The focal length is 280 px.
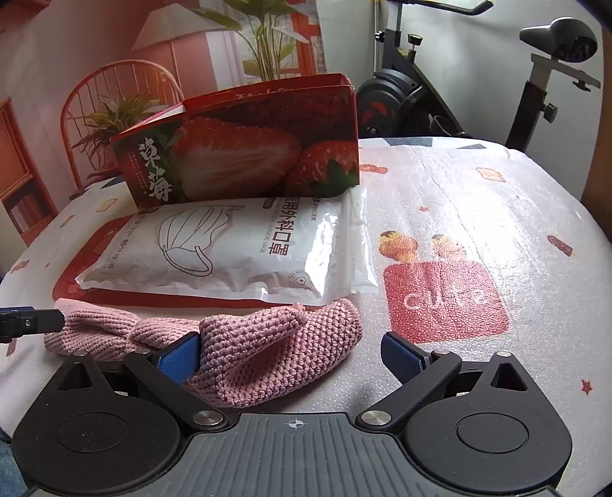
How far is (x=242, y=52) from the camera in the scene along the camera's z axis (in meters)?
0.69

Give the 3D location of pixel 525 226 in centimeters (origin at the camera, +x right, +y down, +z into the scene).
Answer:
(25.8, -4.6, 23.5)

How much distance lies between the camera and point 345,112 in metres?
0.25

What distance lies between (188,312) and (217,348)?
0.11m

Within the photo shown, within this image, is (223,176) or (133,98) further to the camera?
(133,98)

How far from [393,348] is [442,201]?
24.2 centimetres

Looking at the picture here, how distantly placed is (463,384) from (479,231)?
222mm

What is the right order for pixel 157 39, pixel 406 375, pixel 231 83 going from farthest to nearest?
pixel 231 83, pixel 157 39, pixel 406 375

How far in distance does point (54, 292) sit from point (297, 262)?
32.9 cm

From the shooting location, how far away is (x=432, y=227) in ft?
0.85

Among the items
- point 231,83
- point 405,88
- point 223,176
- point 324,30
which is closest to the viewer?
point 223,176

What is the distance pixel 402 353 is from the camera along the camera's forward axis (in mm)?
109

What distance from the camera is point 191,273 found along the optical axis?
227 millimetres

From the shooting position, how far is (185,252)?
0.24 m

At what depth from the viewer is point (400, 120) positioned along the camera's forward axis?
91.2 centimetres

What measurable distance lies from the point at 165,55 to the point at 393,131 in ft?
2.83

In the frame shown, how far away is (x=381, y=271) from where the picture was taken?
22.6cm

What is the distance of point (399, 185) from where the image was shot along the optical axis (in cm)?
32.8

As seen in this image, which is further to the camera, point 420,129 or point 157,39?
point 420,129

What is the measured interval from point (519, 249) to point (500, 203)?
0.09m

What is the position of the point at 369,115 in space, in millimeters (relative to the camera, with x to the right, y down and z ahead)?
(333, -662, 1088)

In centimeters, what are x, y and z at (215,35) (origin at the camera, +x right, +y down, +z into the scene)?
(-23.4, -69.9, 62.6)

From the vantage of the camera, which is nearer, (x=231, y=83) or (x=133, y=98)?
(x=133, y=98)
